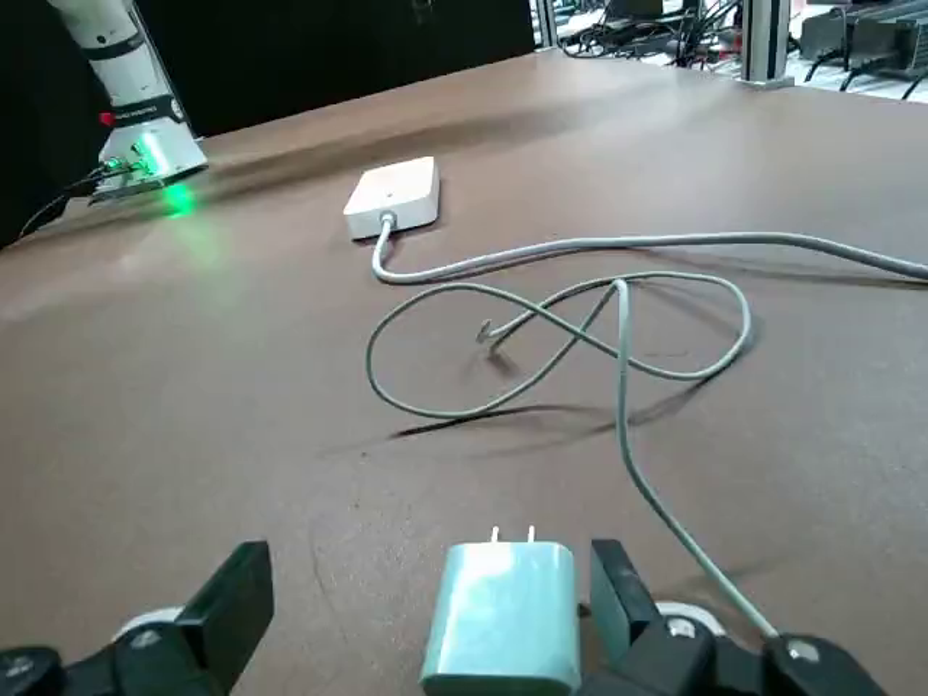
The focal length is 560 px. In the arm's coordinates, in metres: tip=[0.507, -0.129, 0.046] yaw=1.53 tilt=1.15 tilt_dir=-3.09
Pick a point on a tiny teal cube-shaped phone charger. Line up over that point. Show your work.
Tiny teal cube-shaped phone charger: pixel (503, 637)
Spot straight below the gripper: (453, 595)
Gap right in the image ≈ 0.014 m
Gap up in the image ≈ -0.014 m
Image right, in the arm's axes = (cos(yaw), sin(yaw)) = (cos(1.53), sin(1.53)) = (0.041, 0.999)
Image up, in the arm's axes = (-sin(yaw), cos(yaw)) = (-0.999, 0.041)
Move = gap right × image right + gap up × image up = 0.014 × (0.041, 0.999) + (-0.014) × (-0.999, 0.041) = (0.015, 0.013) m
Goal = tip + move = (0.507, -0.129) + (0.015, 0.013) = (0.522, -0.116) m
Distance to move = √(0.015² + 0.013²) = 0.01985 m
Lined up to begin with (within 0.02 m)? 0.01985 < 0.02, so yes
